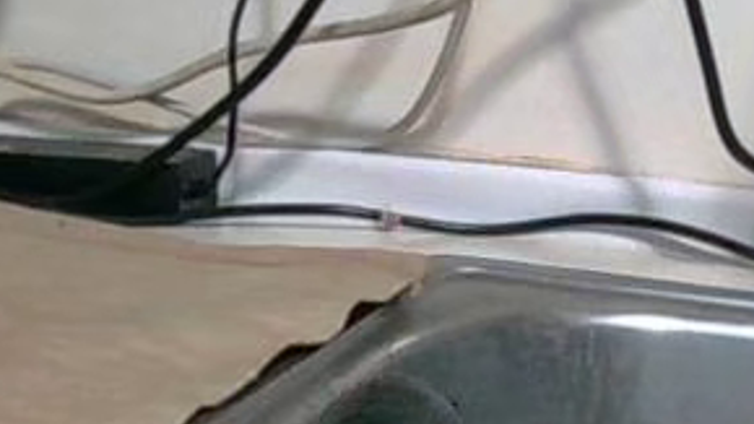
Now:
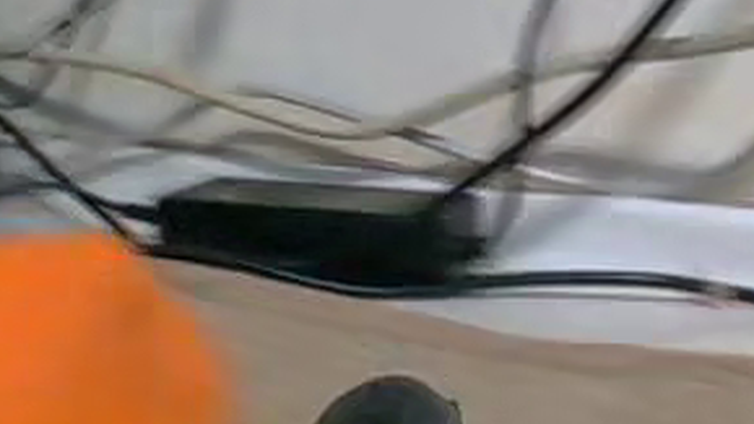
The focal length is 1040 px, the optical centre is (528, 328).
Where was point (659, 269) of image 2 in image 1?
[344, 202]
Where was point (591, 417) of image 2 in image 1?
[235, 289]
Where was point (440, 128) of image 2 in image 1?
[176, 94]
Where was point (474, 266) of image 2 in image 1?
[202, 202]
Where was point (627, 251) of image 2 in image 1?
[327, 191]
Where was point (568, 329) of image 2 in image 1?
[264, 246]
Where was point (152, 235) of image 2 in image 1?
out of view
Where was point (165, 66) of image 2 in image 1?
out of view
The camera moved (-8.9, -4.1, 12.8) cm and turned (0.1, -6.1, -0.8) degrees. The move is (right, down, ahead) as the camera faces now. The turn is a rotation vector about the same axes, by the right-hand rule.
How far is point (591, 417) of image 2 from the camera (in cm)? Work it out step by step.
Same point in image 1: (235, 289)
Lens distortion: small
Without the rotation = (235, 289) rotated by (-0.1, 6.1, 0.8) degrees = (352, 288)
Parallax in x = 352 - 591 = -239 px
Pixels from centre = 352 - 528 = -176 px
Depth = (focal length * move right - pixels from centre * move ahead) / parallax = (1040 * (-8.9) - (-176) * 12.8) / (-239) = (-9256 - (-2252.8)) / (-239) = -7003.2 / (-239) = 29.3 cm
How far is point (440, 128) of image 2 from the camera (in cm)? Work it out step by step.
Same point in image 1: (176, 94)
Lens distortion: small
Without the rotation = (176, 94) rotated by (-0.1, 6.1, 0.8) degrees = (299, 99)
Parallax in x = 299 - 440 = -141 px
Pixels from centre = 299 - 528 = -229 px
Depth = (focal length * move right - pixels from centre * move ahead) / parallax = (1040 * (-8.9) - (-229) * 12.8) / (-141) = (-9256 - (-2931.2)) / (-141) = -6324.8 / (-141) = 44.9 cm
